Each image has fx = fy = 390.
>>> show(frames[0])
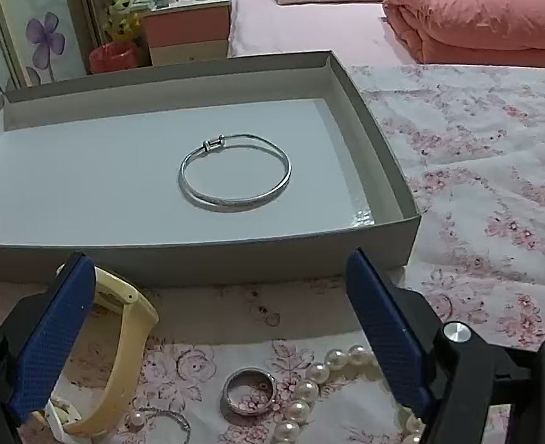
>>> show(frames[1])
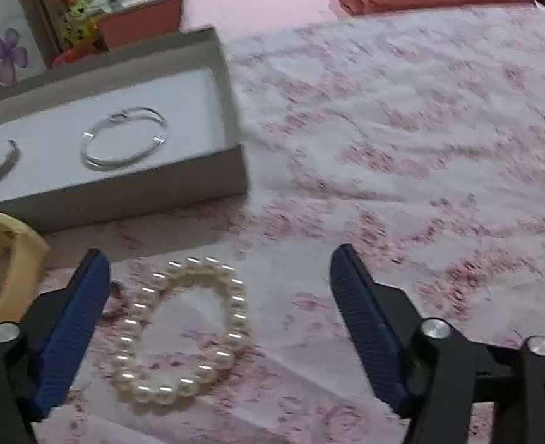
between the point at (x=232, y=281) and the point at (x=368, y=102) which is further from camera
Between the point at (x=232, y=281) and the point at (x=368, y=102), the object deeper in the scene is the point at (x=368, y=102).

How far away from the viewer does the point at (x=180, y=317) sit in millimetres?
Measured from the camera, the point at (x=180, y=317) is 176 millimeters away.

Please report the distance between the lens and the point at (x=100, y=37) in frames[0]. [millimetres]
Seen from the camera, the point at (x=100, y=37) in frames[0] lies at a depth of 1904 millimeters.

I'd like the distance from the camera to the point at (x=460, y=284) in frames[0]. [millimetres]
The point at (x=460, y=284) in frames[0] lies at roughly 181 millimeters from the camera.

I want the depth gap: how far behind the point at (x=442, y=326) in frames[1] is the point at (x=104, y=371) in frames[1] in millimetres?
The difference in camera distance, the point at (x=104, y=371) in frames[1] minus the point at (x=442, y=326) in frames[1], is 78 millimeters.

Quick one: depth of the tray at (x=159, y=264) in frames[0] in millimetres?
Measured from the camera, the tray at (x=159, y=264) in frames[0] is 173 millimeters away.

